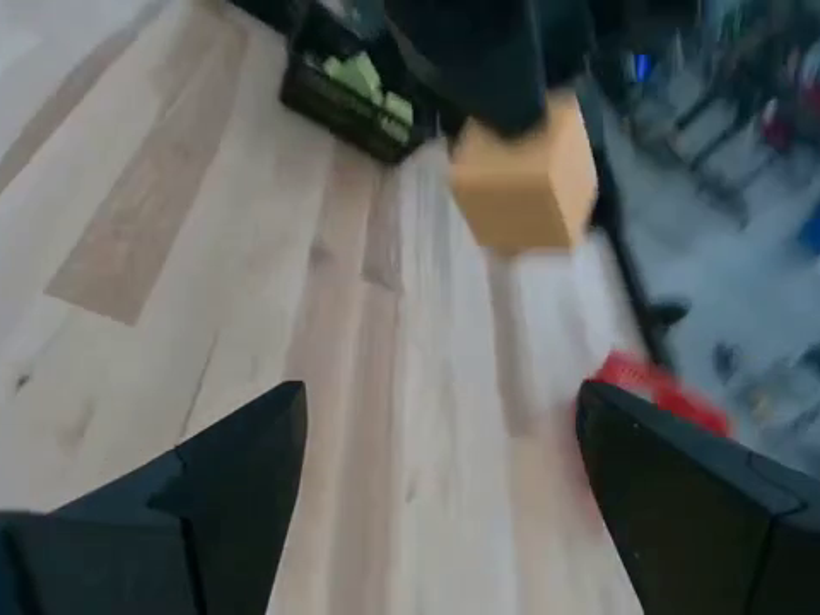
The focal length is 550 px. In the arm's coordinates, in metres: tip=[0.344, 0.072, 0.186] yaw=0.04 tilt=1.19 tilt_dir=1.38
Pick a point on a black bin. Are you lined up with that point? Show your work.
Black bin: at (349, 94)
Going straight down, the gripper lands: below the picture
Error right in the picture ≈ 0.016 m
Error up in the picture ≈ 0.407 m
Picture right, in the arm's axes = (cos(yaw), sin(yaw)) = (cos(0.04), sin(0.04)) = (0.999, 0.040)
Picture up, in the arm's axes = (-sin(yaw), cos(yaw)) = (-0.040, 0.999)
Move = error right × picture right + error up × picture up = 0.016 × (0.999, 0.040) + 0.407 × (-0.040, 0.999) = (0.000, 0.407) m
Target = tip + move = (0.344, 0.072) + (0.000, 0.407) = (0.344, 0.479) m
Distance to move = √(0.000² + 0.407²) = 0.407 m
Lined up (within 0.02 m)? 0.407 ≥ 0.02, so no
